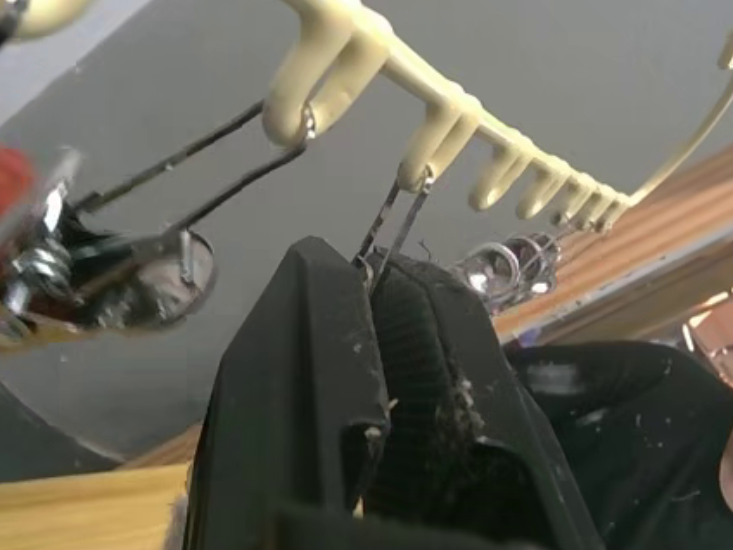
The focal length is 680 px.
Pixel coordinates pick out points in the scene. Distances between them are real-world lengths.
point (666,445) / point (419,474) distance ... 97 cm.
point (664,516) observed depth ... 92 cm.
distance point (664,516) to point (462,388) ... 97 cm.
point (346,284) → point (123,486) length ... 33 cm.
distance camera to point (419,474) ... 7 cm.
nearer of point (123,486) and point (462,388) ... Point (462,388).
